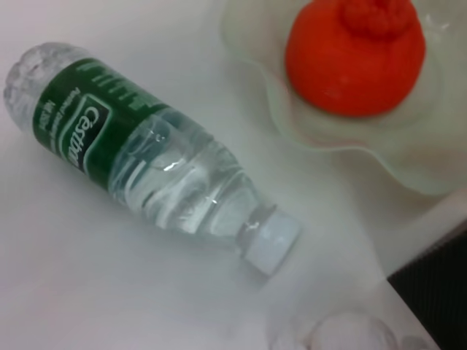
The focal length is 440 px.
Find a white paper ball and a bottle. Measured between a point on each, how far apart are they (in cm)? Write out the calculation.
White paper ball: at (350, 335), depth ≈ 24.2 cm
Bottle: at (147, 153), depth ≈ 22.2 cm
Difference across the image ≈ 14.5 cm
Depth difference = 24.2 − 22.2 = 2.0 cm
Total distance = √(difference across the image² + depth difference²) = √(14.5² + 2.0²) = 14.6 cm
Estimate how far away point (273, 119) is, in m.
0.298
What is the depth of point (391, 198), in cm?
27.7
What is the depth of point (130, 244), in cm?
25.9
